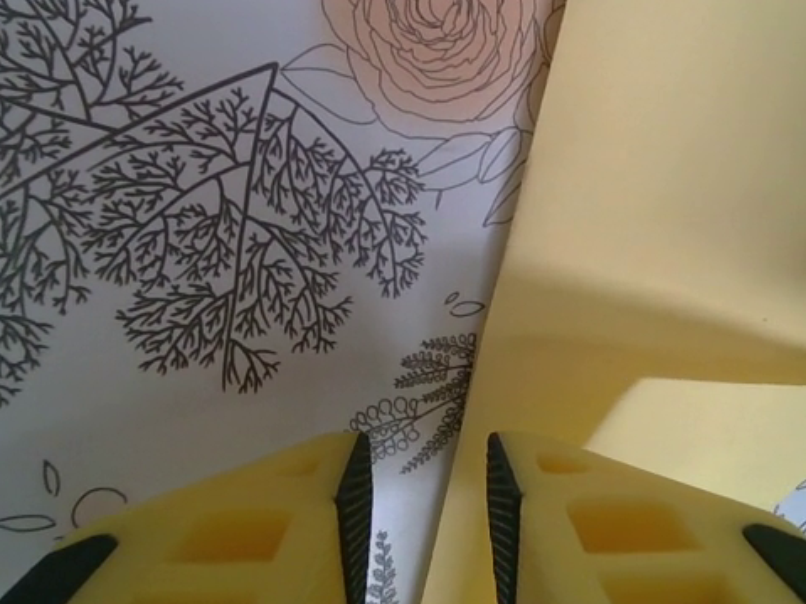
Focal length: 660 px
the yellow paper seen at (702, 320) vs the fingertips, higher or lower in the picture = Higher
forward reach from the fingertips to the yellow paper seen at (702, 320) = 1.3 inches
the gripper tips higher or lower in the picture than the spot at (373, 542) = Higher
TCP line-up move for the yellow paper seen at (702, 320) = Right: 2.0 inches, up: 0.0 inches
